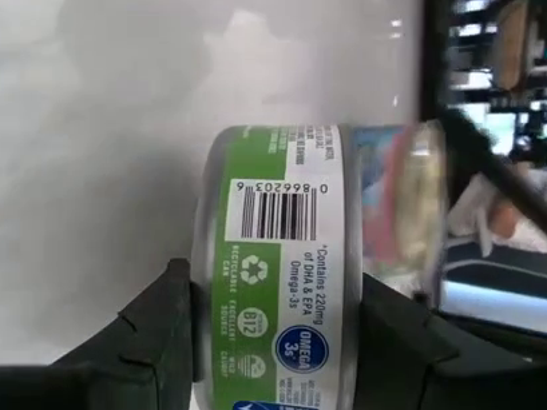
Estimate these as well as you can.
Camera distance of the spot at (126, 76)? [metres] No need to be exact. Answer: About 0.12 m.
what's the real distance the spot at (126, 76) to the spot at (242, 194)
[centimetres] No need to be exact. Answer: About 6 cm.
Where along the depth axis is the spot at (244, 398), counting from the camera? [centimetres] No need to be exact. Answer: About 8 cm.
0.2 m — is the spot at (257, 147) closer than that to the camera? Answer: Yes.
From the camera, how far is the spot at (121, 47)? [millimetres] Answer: About 120 mm.
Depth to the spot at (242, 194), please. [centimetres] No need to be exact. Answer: About 9 cm.
